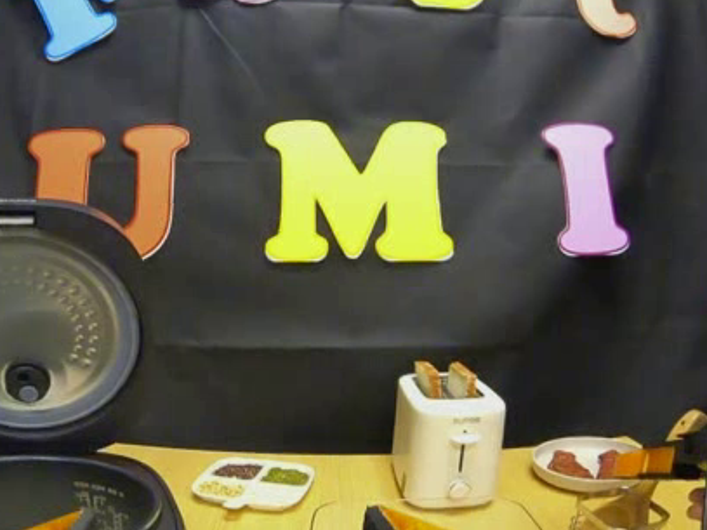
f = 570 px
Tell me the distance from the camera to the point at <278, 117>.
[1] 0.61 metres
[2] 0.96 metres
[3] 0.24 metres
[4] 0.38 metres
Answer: 2
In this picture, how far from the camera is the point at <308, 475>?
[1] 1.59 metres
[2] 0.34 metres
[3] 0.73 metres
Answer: 3
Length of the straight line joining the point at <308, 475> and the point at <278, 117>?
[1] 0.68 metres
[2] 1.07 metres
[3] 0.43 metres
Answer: 1
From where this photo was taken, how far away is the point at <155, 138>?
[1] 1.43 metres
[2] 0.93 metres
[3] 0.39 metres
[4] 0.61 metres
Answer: 2
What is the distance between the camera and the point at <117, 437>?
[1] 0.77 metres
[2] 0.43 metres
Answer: 2
